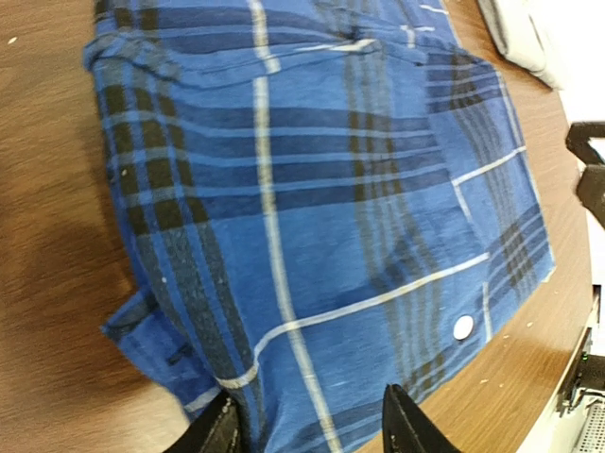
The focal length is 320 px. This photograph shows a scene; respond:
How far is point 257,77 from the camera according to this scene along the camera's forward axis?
0.353ft

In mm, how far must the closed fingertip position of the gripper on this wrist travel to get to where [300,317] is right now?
33

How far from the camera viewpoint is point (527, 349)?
0.895 feet

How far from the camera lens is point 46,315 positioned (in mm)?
91

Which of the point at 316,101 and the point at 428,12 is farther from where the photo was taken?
the point at 428,12

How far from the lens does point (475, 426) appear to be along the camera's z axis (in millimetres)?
222

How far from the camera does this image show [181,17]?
0.097 m

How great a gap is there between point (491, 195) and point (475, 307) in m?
0.072

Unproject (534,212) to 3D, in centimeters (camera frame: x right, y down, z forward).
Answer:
(17.6, -1.8, 20.7)

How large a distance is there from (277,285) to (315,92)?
0.250 ft

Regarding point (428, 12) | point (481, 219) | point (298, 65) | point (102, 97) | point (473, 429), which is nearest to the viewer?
point (102, 97)

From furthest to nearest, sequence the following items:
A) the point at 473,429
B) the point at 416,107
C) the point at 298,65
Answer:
the point at 473,429, the point at 416,107, the point at 298,65

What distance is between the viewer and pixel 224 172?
0.355 ft

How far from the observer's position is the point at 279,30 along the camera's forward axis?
4.31 inches

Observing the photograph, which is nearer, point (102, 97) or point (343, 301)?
point (102, 97)

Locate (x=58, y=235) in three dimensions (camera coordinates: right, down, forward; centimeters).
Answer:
(-9.6, 0.0, 9.5)

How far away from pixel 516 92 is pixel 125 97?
38.6 centimetres

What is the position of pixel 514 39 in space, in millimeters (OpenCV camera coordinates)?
(234, -226, 265)

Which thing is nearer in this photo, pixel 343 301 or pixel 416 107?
pixel 343 301

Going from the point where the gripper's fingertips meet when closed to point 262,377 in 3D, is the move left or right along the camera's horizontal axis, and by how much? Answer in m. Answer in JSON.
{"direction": "left", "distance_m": 0.019}

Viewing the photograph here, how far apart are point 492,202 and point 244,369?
17.4 centimetres

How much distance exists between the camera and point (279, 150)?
4.54 inches

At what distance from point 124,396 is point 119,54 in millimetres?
131

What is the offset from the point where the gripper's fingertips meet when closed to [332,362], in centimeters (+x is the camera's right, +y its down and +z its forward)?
(0.7, -0.3, 2.6)

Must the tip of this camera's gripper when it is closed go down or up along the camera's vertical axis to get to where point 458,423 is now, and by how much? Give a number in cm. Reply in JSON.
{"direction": "down", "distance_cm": 9.8}

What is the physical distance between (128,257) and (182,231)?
0.107 feet

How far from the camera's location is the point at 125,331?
0.316 ft
